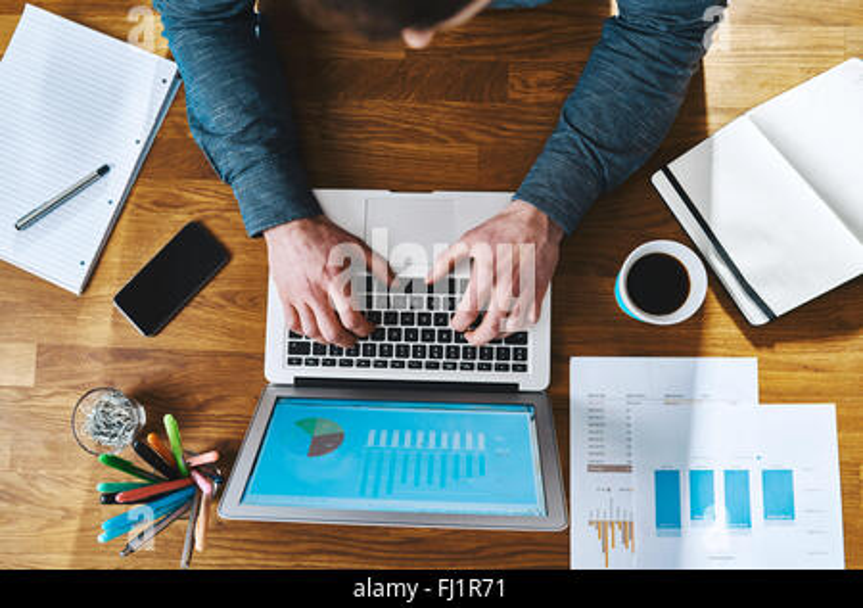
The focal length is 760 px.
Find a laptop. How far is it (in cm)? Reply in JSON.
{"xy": [403, 394], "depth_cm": 83.4}
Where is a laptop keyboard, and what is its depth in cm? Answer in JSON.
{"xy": [411, 334], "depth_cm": 84.1}
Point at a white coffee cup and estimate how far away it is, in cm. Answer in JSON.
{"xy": [693, 282], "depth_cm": 83.6}
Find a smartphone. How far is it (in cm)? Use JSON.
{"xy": [171, 279], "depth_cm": 89.6}
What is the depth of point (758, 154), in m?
0.847
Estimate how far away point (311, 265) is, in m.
0.843
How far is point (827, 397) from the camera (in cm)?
86.2
